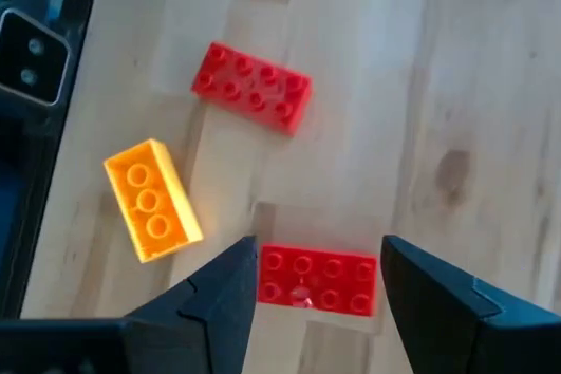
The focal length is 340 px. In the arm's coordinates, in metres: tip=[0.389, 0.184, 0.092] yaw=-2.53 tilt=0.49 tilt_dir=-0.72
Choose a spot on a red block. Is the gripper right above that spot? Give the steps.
Red block: pixel (255, 88)
Spot straight below the gripper: (328, 240)
Gap right in the picture ≈ -0.040 m
Gap up in the picture ≈ 0.086 m
Picture right, in the arm's axes = (cos(yaw), sin(yaw)) = (cos(-2.53), sin(-2.53)) = (-0.819, -0.574)
Picture up, in the arm's axes = (-sin(yaw), cos(yaw)) = (0.574, -0.819)
Move = gap right * picture right + gap up * picture up = -0.040 * (-0.819, -0.574) + 0.086 * (0.574, -0.819) = (0.082, -0.047) m
Goal = tip + move = (0.389, 0.184) + (0.082, -0.047) = (0.471, 0.137) m
Length of the move = sqrt(0.082^2 + (-0.047)^2) = 0.095 m
Lined up (within 0.02 m)? 0.095 >= 0.02, so no
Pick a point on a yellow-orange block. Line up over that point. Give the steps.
Yellow-orange block: pixel (161, 220)
Spot straight below the gripper: (328, 240)
Gap right in the picture ≈ -0.096 m
Gap up in the picture ≈ 0.011 m
Picture right, in the arm's axes = (cos(yaw), sin(yaw)) = (cos(-2.53), sin(-2.53)) = (-0.819, -0.574)
Picture up, in the arm's axes = (-sin(yaw), cos(yaw)) = (0.574, -0.819)
Move = gap right * picture right + gap up * picture up = -0.096 * (-0.819, -0.574) + 0.011 * (0.574, -0.819) = (0.085, 0.046) m
Goal = tip + move = (0.389, 0.184) + (0.085, 0.046) = (0.474, 0.230) m
Length of the move = sqrt(0.085^2 + 0.046^2) = 0.097 m
Lined up already (within 0.02 m)? 0.097 >= 0.02, so no
